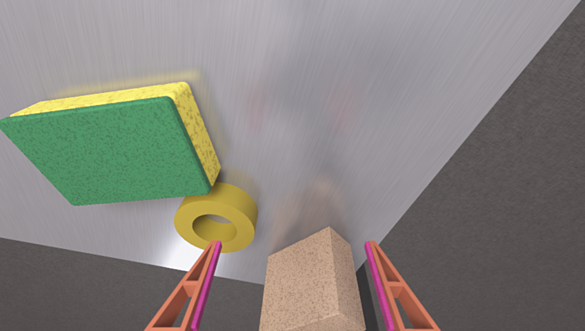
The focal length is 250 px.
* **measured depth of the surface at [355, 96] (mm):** 135
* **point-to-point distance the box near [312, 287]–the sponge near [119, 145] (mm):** 147
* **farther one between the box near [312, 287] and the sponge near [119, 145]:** box
